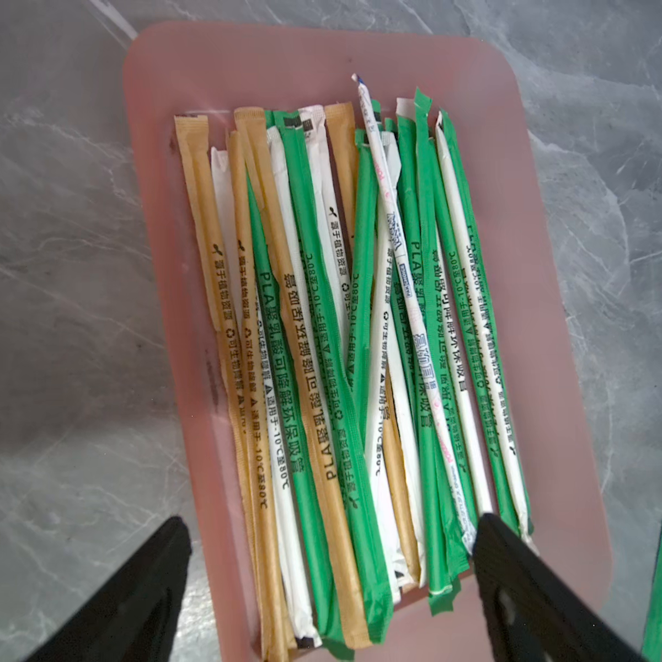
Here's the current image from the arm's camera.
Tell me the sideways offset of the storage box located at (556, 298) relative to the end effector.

For the storage box located at (556, 298): 11.5cm right.

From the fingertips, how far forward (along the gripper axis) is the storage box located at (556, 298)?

Looks like 11.6cm.

